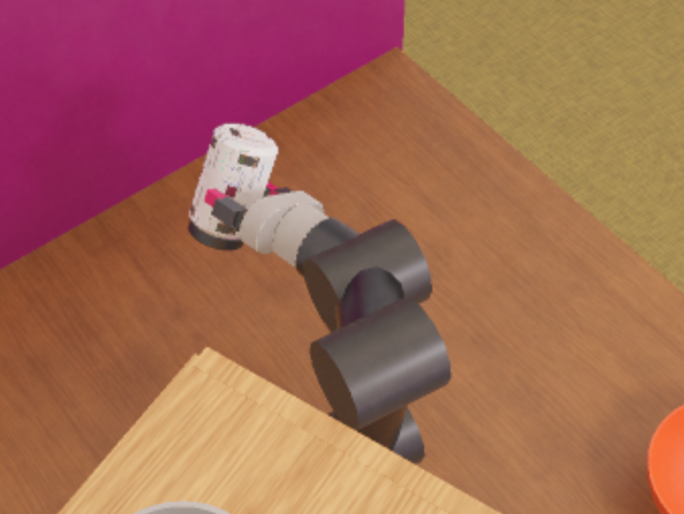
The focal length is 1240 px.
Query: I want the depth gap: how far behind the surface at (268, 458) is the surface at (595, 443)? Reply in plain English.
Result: The gap is 0.78 meters.
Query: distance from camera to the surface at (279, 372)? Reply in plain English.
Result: I'd estimate 1.57 meters.
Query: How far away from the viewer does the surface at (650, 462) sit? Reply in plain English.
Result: Roughly 1.40 meters.
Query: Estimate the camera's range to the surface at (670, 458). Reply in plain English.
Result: 1.46 meters, roughly.
